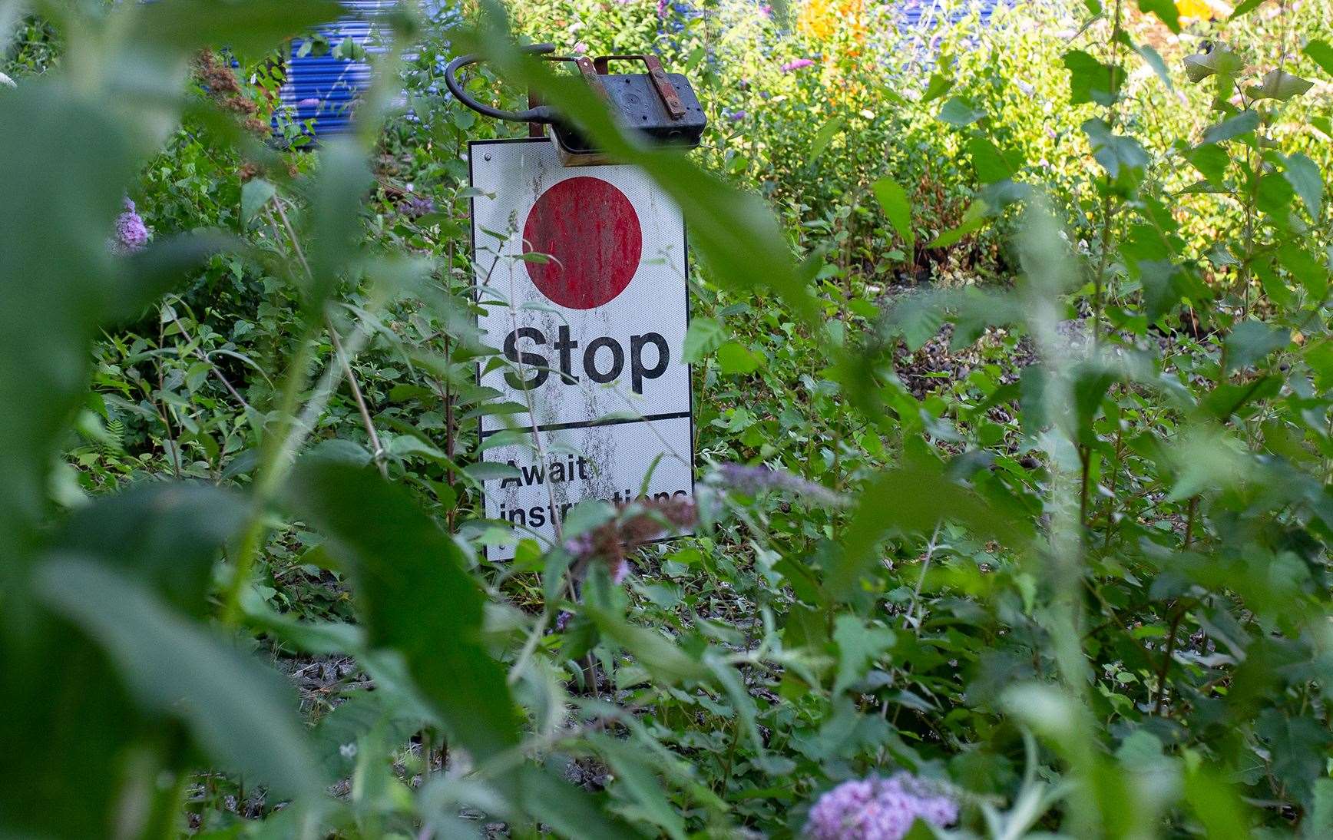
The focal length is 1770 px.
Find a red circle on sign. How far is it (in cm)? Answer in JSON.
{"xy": [583, 243], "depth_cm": 355.2}
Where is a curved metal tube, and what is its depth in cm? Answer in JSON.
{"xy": [488, 110], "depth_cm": 336.9}
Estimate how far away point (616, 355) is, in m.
3.593
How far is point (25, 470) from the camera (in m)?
1.489
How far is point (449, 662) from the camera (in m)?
1.638
